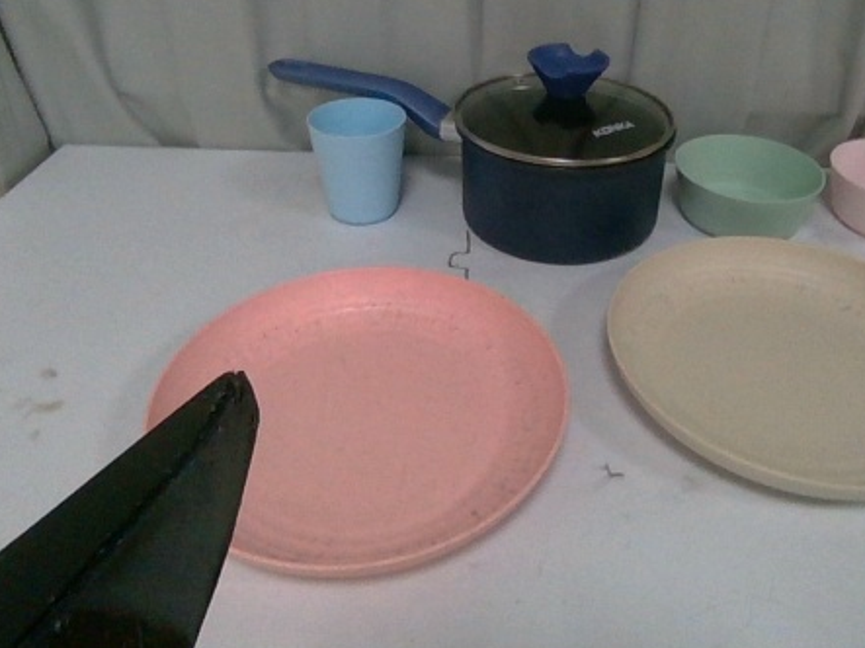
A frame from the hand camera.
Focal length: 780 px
I need the offset from my fingertips to the pink plate at (x=366, y=406) along my own left/right, up/down and forward/back axes.
A: 3.1 in left, 9.9 in down and 10.1 in forward B: 3.1 in right, 9.9 in down and 10.1 in forward C: 3.1 in left, 9.9 in up and 10.1 in forward D: 3.1 in right, 9.9 in up and 10.1 in forward
A

